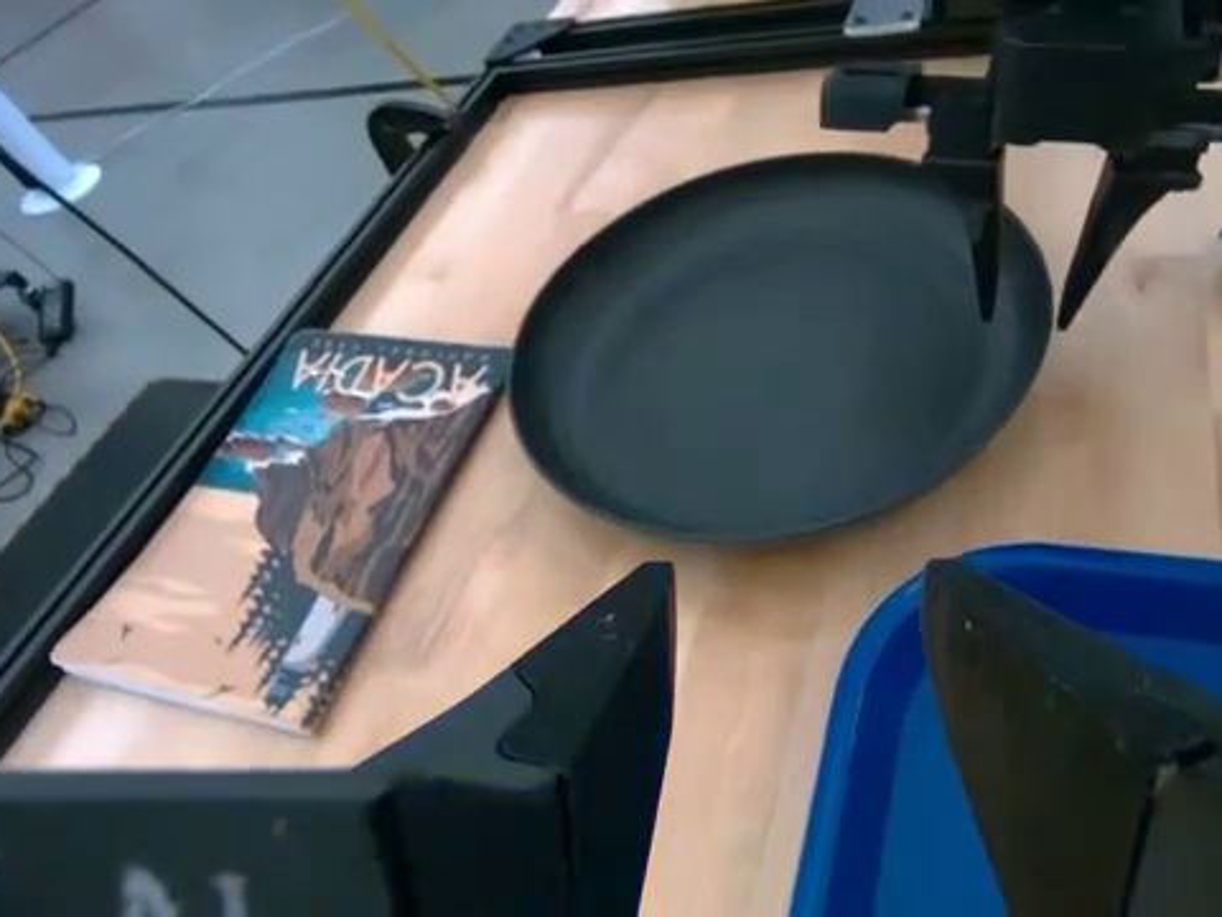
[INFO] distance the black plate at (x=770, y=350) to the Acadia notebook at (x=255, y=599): 273 millimeters
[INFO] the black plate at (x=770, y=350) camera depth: 414 millimeters
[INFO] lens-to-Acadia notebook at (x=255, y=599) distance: 385 millimeters
